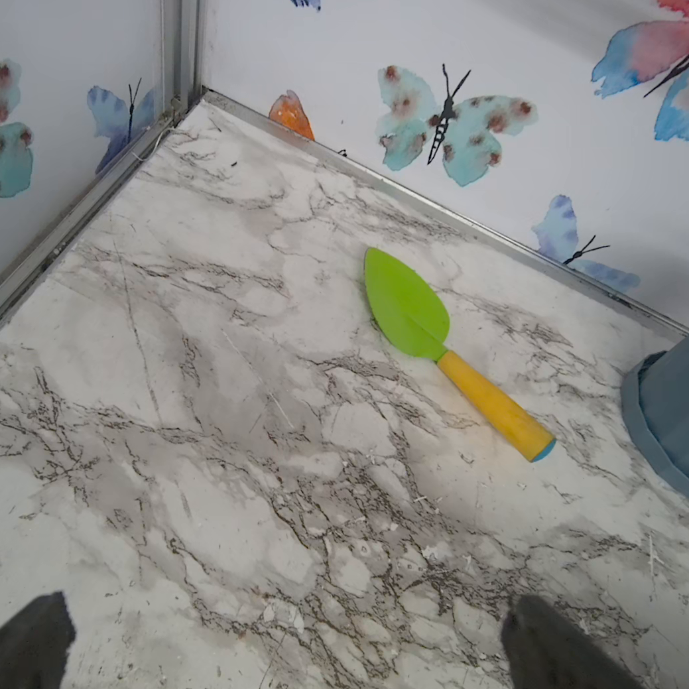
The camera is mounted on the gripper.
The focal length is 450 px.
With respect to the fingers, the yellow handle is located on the right.
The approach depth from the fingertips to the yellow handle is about 9 in.
